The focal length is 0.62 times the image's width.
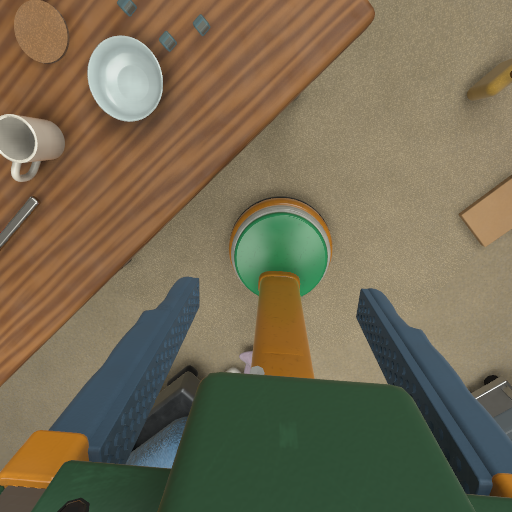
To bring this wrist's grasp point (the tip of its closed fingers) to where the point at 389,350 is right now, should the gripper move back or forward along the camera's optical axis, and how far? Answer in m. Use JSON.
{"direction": "back", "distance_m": 0.047}

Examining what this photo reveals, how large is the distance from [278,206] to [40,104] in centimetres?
80.8

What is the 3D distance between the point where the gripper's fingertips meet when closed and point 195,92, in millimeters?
442

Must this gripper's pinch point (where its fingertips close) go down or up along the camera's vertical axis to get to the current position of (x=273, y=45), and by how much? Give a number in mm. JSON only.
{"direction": "up", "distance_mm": 328}

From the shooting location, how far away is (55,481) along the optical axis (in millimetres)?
53

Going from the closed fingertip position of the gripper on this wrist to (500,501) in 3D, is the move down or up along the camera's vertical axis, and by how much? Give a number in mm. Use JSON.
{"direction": "down", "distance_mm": 19}

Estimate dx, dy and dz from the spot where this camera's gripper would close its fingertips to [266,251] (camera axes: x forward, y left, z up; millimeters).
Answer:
(1037, -28, 38)

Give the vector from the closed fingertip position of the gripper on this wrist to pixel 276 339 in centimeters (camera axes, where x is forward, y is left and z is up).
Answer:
(63.6, -3.9, -18.5)

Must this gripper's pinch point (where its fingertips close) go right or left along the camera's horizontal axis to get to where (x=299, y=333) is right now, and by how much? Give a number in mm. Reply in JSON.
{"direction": "right", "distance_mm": 101}

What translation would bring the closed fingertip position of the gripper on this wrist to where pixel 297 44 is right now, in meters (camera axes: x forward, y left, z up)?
(0.304, -0.049, 0.328)

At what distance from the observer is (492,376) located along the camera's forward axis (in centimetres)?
153.3

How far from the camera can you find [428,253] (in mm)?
1379

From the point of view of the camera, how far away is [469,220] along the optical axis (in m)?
1.297

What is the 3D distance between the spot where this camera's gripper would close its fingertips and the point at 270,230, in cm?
101.8

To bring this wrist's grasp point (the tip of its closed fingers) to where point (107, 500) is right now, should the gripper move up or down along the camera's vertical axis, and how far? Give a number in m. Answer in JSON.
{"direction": "down", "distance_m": 0.017}

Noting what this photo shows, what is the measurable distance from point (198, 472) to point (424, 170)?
4.767 feet

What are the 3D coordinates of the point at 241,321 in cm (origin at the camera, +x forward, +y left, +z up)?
(153.2, 6.8, -30.9)

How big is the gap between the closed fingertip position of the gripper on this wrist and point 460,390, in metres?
0.089

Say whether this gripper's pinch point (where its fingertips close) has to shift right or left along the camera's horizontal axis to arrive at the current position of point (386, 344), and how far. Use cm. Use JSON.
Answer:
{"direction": "right", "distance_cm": 3.8}

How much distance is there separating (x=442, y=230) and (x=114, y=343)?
1.592 metres
